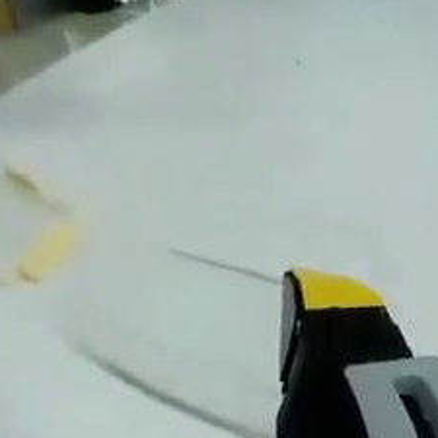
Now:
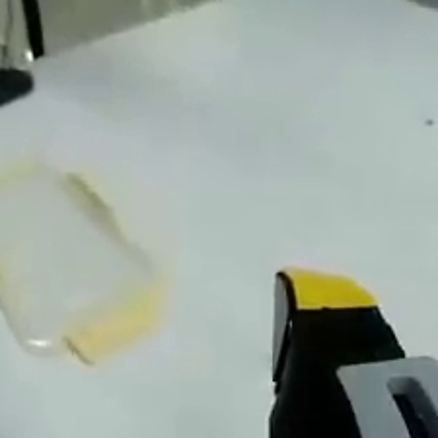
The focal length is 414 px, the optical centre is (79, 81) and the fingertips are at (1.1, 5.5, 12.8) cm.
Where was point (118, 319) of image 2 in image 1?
[53, 250]
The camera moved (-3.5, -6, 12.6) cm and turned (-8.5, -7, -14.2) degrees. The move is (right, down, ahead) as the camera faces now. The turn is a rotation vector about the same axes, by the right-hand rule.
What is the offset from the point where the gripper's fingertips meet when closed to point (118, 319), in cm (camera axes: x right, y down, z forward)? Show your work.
Same point in image 1: (53, 250)
Lens distortion: too large to triangulate
Depth ≈ 23.3 cm
Right of the camera ≈ 2.5 cm
Down from the camera ≈ 15.2 cm
From the fingertips = (right, down, depth) - fingertips = (2.5, 15.2, 23.3) - (1.1, 5.5, 12.8) = (1.4, 9.7, 10.5) cm
Between the fingers? no
